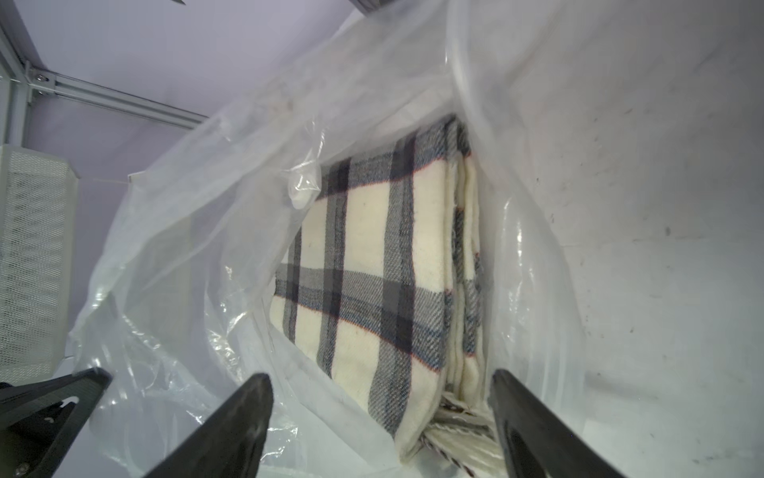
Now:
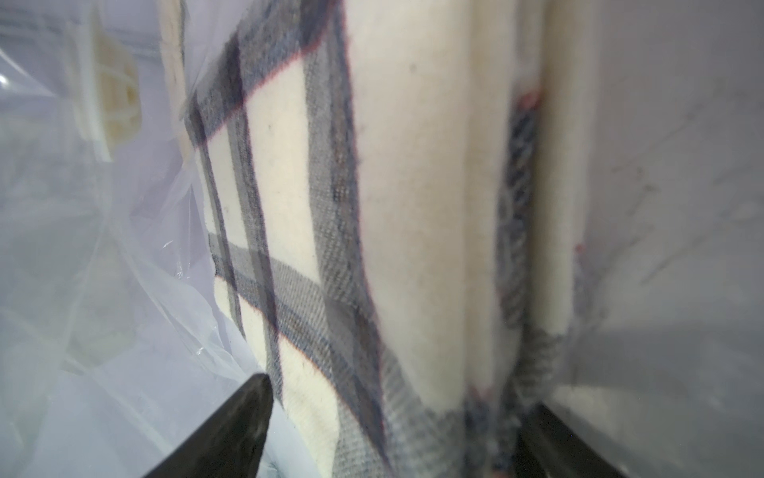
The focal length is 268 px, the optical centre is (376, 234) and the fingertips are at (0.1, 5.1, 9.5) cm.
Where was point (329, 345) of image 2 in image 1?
[381, 309]
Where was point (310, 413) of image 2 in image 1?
[356, 366]
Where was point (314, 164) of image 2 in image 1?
[390, 222]
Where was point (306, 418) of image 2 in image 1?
[351, 371]
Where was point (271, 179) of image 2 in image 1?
[358, 227]
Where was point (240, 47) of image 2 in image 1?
[350, 167]
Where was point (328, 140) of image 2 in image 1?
[400, 213]
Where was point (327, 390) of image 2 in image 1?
[373, 341]
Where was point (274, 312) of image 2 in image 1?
[338, 305]
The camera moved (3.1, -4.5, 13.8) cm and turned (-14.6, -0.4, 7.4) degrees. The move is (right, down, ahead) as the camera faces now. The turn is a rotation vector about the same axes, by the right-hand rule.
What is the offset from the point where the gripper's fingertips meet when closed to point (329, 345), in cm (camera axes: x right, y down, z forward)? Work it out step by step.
Match in image 1: (381, 309)
Lens distortion: small
Corrected for the turn = (381, 309) rotated by (14.6, 0.4, -7.4) degrees = (388, 238)
Disparity in y = 238 - 345 = -107 px
Pixels from centre = 238 - 234 = 4 px
Depth = (focal length · move down - pixels from centre · move ahead) / disparity = (268 · (-4.5) - 4 · 13.8) / (-107) = (-1206 - 55.2) / (-107) = -1261.2 / (-107) = 11.8 cm
Right of the camera ≈ -2.1 cm
Down from the camera ≈ 4.6 cm
Offset = (right, down, depth) - fingertips = (-2.1, 4.6, 11.8) - (0.1, 5.1, 9.5) = (-2.2, -0.5, 2.3) cm
Is that point where the fingertips would close? no
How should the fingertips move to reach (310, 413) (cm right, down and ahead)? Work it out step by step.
Match in image 1: (356, 366)
Lens distortion: small
Corrected for the turn = (356, 366) rotated by (14.6, 0.4, -7.4) degrees = (371, 290)
Disparity in y = 290 - 413 = -123 px
Pixels from centre = 290 - 234 = 56 px
Depth = (focal length · move down - pixels from centre · move ahead) / disparity = (268 · (-4.5) - 56 · 13.8) / (-123) = (-1206 - 772.8) / (-123) = -1978.8 / (-123) = 16.1 cm
Right of the camera ≈ -4.0 cm
Down from the camera ≈ 10.0 cm
Offset = (right, down, depth) - fingertips = (-4.0, 10.0, 16.1) - (0.1, 5.1, 9.5) = (-4.1, 4.9, 6.6) cm
Is that point where the fingertips would close? no
